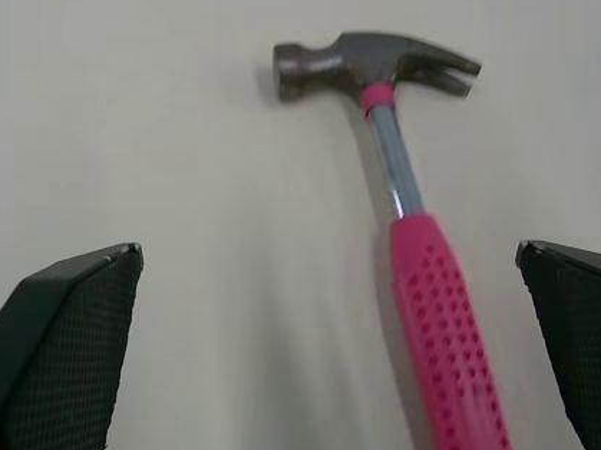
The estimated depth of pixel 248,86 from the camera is 209 mm.
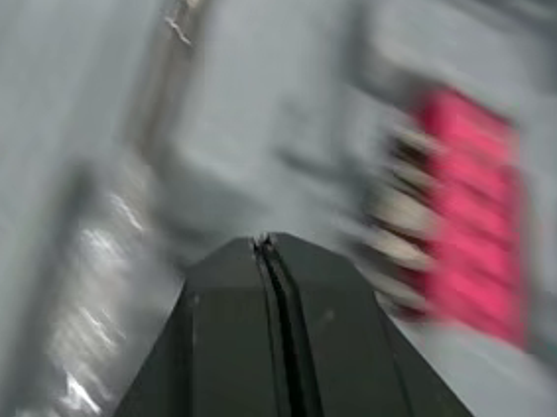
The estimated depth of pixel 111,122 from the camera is 103 mm.
